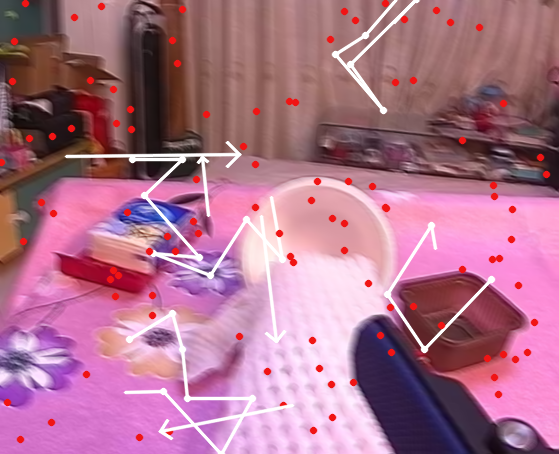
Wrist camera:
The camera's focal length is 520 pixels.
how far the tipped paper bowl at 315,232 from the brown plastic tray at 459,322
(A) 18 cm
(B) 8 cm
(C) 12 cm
(C) 12 cm

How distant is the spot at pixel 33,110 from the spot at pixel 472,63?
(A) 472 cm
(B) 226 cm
(B) 226 cm

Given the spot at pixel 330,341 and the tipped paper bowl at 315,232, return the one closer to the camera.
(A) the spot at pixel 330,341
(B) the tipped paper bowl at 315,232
(A) the spot at pixel 330,341

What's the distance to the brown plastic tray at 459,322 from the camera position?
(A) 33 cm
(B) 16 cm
(A) 33 cm

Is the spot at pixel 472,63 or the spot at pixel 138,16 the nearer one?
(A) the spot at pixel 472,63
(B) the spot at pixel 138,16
(B) the spot at pixel 138,16

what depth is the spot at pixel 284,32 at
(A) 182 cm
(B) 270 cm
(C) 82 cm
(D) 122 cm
(B) 270 cm

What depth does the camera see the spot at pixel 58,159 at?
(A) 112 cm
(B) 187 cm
(B) 187 cm

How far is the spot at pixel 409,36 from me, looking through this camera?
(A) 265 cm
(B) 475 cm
(A) 265 cm

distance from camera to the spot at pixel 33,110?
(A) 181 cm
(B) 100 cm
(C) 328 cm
(A) 181 cm

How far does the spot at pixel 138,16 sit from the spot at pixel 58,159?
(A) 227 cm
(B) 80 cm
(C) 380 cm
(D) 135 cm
(B) 80 cm

